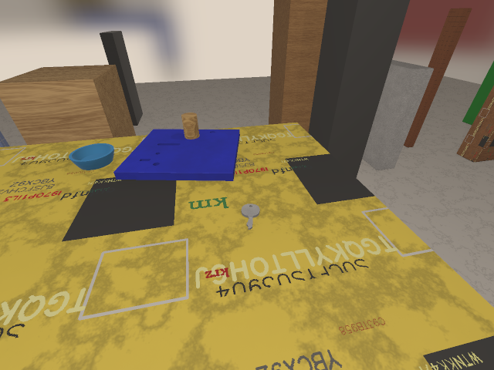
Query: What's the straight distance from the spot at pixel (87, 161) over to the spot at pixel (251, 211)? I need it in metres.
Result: Approximately 0.277 m.
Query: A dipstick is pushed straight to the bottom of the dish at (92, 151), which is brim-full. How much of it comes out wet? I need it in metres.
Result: Approximately 0.015 m.
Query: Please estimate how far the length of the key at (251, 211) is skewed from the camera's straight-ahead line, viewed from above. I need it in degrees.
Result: Approximately 4 degrees.
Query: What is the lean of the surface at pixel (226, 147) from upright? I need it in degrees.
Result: Approximately 90 degrees.
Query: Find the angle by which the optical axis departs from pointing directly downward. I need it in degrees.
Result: Approximately 55 degrees.
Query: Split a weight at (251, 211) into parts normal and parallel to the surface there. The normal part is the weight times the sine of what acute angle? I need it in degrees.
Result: Approximately 90 degrees.
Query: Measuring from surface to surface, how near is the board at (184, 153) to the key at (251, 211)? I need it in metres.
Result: Approximately 0.063 m.
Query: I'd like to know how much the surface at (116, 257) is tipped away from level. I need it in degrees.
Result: Approximately 0 degrees.
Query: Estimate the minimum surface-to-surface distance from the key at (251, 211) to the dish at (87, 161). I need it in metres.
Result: Approximately 0.251 m.
